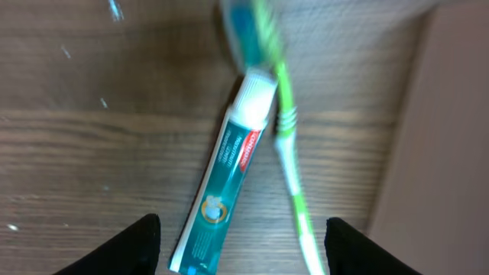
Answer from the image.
**Tell me the sideways distance I'd have to cover to line up with the teal toothpaste tube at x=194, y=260.**
left by 3.3 cm

**Approach-axis distance from fingertips to the teal toothpaste tube, please.**
4.1 cm

